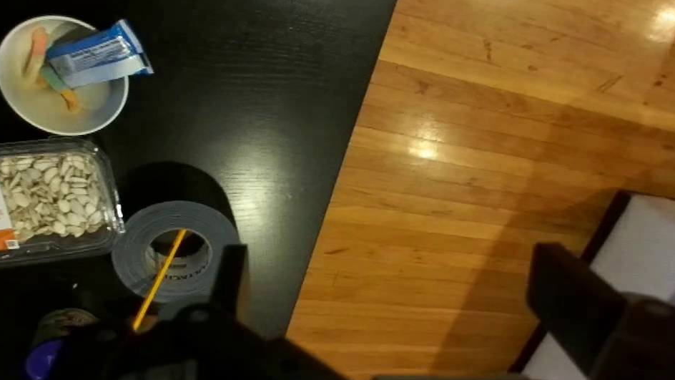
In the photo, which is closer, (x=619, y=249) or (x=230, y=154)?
(x=230, y=154)

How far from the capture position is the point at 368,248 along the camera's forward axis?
5.744 ft

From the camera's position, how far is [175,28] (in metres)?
0.539

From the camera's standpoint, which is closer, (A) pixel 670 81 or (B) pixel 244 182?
(B) pixel 244 182

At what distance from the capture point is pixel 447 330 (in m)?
2.059

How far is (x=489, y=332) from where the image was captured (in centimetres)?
213.4

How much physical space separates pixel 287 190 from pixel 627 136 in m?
1.536

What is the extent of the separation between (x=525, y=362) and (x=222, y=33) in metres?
2.126

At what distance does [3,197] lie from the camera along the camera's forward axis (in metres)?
0.510

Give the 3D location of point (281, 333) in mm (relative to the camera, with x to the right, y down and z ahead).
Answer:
(-87, 220, 796)

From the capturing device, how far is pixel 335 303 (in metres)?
1.830

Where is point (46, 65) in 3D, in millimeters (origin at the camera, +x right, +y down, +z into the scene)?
(-288, -123, 499)

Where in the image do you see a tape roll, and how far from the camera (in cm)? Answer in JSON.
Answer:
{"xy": [135, 255], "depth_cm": 60.7}

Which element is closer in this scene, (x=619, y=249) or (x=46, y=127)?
(x=46, y=127)

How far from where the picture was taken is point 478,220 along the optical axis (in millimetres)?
1821

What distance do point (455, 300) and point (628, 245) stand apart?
2.063ft

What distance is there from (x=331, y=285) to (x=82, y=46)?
141.4 centimetres

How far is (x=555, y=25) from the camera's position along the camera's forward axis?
1.537 meters
